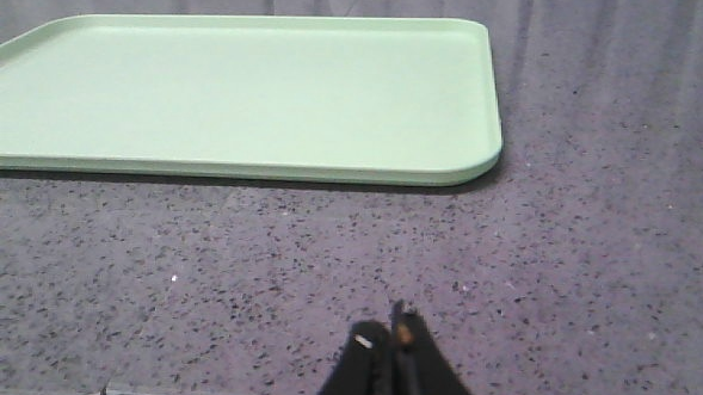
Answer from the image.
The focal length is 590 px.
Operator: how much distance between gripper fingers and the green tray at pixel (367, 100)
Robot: My estimate: 28.2 centimeters.
